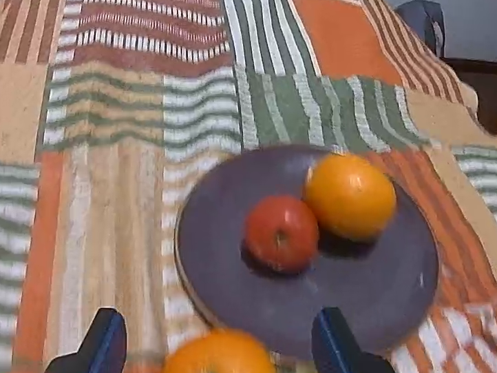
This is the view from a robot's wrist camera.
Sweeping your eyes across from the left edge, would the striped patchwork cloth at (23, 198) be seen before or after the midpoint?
before

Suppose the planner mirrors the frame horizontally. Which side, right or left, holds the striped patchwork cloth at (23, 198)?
right

